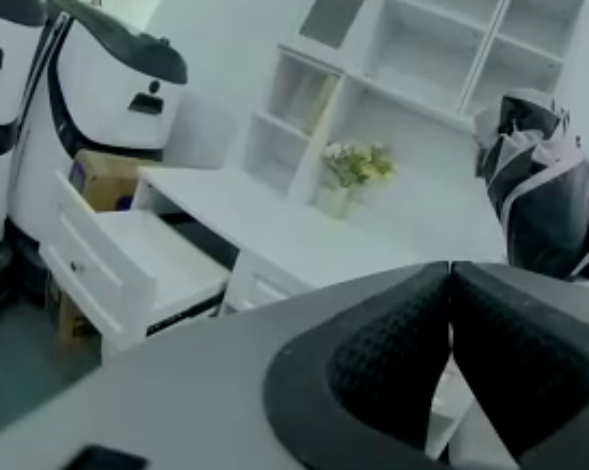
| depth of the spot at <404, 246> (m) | 1.29 |
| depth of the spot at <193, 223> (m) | 1.31 |
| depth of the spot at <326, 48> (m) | 1.05 |
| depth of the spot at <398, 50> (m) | 1.17 |
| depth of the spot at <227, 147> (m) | 1.62 |
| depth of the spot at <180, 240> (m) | 1.03 |
